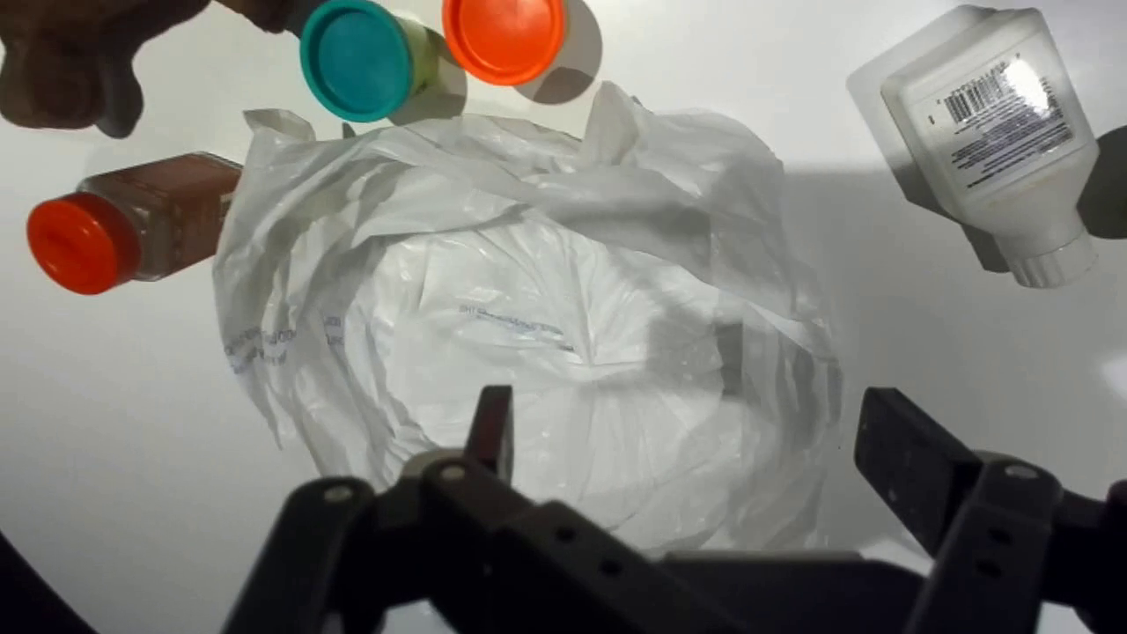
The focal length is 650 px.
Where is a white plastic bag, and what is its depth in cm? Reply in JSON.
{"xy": [467, 252], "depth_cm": 35.9}
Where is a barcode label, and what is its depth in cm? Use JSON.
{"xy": [983, 91], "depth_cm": 26.0}
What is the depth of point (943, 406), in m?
0.35
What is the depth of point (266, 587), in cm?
8.7
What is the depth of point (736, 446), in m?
0.38
